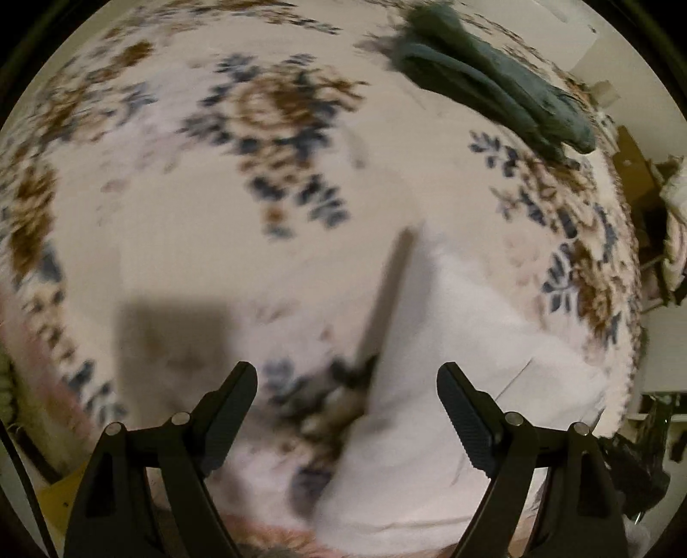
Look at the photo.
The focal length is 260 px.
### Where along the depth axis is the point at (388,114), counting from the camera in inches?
About 9.0 inches from the camera.

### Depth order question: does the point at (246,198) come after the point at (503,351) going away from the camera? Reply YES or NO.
NO.

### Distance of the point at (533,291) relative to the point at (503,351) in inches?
Best guess: 3.1 inches.

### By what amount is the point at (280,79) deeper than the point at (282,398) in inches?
Depth difference is 1.7 inches.

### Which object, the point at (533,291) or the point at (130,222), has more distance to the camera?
Farther: the point at (533,291)

